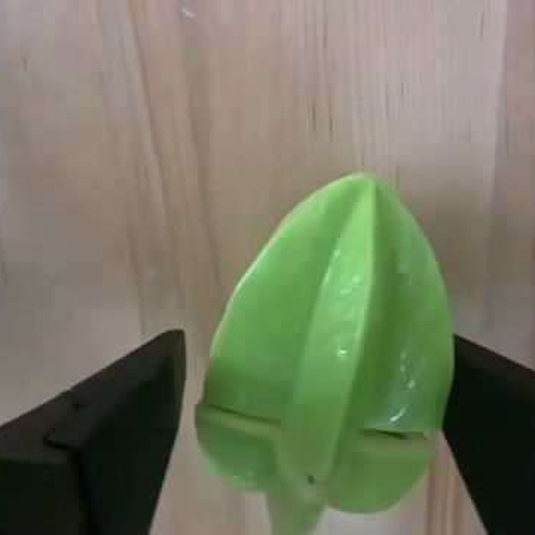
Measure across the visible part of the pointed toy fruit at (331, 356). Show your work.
True size ≈ 4.6 cm
Opposite edges: (218, 329), (451, 385)
Size in pixels = √((451 - 218)² + (385 - 329)²) = 240 px
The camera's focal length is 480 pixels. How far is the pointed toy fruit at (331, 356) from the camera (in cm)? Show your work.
Depth = focal length × true size / size in pixels = 480 × 4.6 / 240 = 9.2 cm
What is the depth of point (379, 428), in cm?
9.3
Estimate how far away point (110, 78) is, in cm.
10.7
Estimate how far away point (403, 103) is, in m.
0.110
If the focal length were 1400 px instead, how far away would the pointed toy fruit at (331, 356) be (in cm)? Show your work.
Depth = focal length × true size / size in pixels = 1400 × 4.6 / 240 = 26.8 cm
